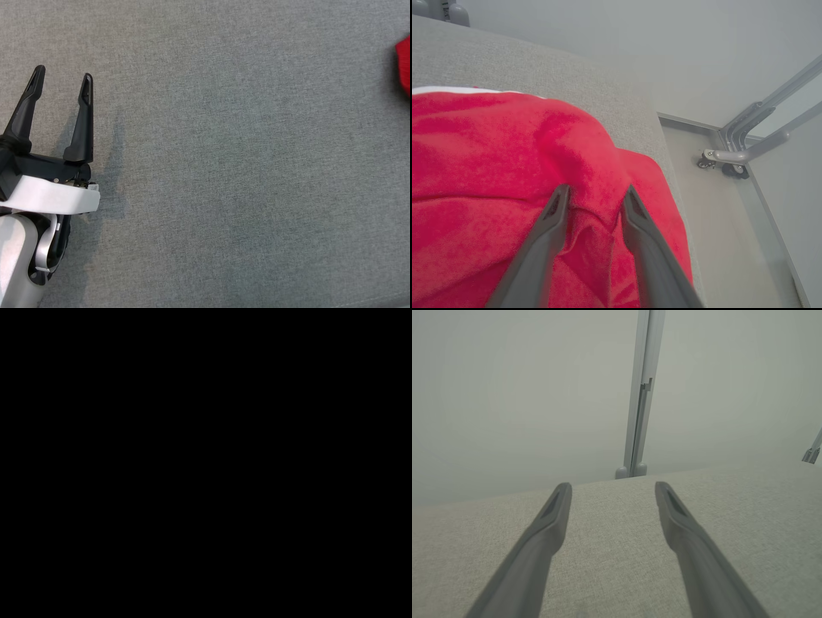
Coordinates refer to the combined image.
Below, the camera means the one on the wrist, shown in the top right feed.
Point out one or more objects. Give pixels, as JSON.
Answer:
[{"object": "garment", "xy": [467, 170]}]

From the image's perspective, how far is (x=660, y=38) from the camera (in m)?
0.563

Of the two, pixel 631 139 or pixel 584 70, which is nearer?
pixel 631 139

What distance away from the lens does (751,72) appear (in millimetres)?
672

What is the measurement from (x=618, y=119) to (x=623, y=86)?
8.9 cm

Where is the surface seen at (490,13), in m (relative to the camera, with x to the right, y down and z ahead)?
(-0.288, -0.321, 0.465)

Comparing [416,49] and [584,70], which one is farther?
[584,70]

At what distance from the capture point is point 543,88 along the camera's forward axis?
0.250 meters

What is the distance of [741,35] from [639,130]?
1.594ft

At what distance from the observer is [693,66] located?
64.0 cm

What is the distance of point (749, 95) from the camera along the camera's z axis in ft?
2.446

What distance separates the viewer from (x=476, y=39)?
0.259 m

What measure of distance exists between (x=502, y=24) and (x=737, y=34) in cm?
57.4

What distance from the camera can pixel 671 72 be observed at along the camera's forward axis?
0.651 m

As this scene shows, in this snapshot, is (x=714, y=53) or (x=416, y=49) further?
(x=714, y=53)

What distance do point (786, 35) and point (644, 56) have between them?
358 mm

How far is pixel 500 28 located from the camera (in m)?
0.494

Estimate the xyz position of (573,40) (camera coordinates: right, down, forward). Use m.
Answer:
(-0.109, -0.285, 0.541)
